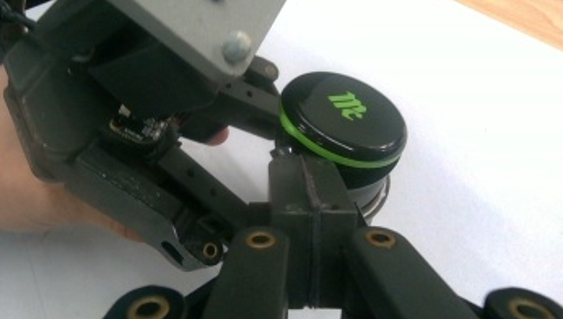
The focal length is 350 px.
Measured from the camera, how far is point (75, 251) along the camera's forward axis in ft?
0.681

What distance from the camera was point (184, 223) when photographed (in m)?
0.091

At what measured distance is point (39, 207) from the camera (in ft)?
0.379

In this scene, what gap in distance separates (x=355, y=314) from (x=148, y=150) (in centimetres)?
6.6

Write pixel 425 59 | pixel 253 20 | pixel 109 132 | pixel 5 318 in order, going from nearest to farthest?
pixel 253 20, pixel 109 132, pixel 5 318, pixel 425 59

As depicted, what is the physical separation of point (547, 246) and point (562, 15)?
251 millimetres

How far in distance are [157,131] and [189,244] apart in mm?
31

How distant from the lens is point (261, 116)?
0.463ft

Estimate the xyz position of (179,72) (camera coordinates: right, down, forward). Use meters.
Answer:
(-0.019, -0.017, 0.067)

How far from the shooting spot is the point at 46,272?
0.660 ft

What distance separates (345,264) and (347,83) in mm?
65

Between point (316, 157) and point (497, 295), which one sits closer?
point (497, 295)

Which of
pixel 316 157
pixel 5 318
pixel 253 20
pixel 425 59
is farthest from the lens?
pixel 425 59

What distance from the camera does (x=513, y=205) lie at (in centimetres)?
20.9

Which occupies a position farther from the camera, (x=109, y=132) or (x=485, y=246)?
(x=485, y=246)

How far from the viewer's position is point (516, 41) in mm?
285

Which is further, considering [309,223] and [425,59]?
[425,59]

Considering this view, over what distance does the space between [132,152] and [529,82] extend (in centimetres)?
28.2

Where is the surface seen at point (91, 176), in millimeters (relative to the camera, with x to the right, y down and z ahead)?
(-44, 4, 79)

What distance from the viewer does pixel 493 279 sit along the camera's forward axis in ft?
0.611

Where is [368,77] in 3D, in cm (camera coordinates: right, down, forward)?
(6.6, -6.3, 27.4)

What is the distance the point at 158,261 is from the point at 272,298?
158 millimetres

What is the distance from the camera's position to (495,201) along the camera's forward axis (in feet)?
0.692
